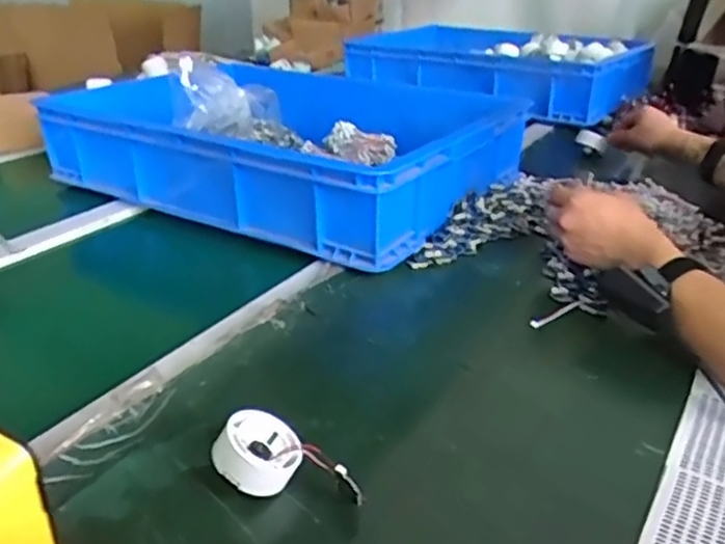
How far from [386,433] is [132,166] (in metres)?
0.54

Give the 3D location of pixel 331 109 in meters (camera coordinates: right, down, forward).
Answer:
(-0.052, -0.276, 1.144)

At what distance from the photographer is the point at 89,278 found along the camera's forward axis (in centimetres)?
98.6

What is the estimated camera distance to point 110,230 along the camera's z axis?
0.93m

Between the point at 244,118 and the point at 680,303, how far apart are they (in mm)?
638

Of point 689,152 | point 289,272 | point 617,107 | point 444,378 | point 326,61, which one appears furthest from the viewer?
point 326,61

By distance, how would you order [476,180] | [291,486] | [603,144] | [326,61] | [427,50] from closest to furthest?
1. [291,486]
2. [476,180]
3. [603,144]
4. [427,50]
5. [326,61]

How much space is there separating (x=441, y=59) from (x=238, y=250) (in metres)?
0.74

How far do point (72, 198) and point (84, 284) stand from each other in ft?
0.42

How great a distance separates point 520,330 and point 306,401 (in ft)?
0.73

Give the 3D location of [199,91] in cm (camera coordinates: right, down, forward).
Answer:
(-22.1, -24.5, 91.6)

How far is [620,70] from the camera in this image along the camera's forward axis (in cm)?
130.3

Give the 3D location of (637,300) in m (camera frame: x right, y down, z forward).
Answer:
(0.247, 0.026, 0.604)

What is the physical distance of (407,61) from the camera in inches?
55.69

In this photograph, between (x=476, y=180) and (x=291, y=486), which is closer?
(x=291, y=486)

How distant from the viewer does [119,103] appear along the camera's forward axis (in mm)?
934

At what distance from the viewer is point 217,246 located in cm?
84.4

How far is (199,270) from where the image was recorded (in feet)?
2.88

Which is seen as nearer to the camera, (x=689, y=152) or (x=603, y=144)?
(x=689, y=152)

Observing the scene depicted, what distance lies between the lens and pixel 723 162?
0.93 m

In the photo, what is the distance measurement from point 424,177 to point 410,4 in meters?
1.85

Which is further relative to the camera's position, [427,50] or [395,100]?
[427,50]

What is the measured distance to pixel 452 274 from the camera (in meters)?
0.74
